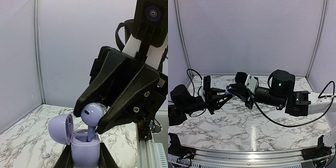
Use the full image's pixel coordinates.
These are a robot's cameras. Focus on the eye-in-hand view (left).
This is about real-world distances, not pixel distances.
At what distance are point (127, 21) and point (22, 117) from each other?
812 millimetres

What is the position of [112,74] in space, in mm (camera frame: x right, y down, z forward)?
(24, -8, 99)

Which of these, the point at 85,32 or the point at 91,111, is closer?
the point at 91,111

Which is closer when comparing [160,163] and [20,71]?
[160,163]

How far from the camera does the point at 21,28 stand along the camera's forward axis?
2.268 ft

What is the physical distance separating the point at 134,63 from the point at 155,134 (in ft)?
1.820

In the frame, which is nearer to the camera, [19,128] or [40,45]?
[19,128]

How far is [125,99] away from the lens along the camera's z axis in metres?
0.081

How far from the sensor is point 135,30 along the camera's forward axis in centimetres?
10.3

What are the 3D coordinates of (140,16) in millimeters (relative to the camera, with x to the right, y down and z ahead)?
(54, -65, 91)

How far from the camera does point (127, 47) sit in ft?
0.447

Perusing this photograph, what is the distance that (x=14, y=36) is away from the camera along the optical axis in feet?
2.113

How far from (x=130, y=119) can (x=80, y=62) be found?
0.703 metres

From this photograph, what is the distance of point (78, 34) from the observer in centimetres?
74.3

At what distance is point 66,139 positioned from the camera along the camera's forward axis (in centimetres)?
7.6

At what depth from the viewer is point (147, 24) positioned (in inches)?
3.60
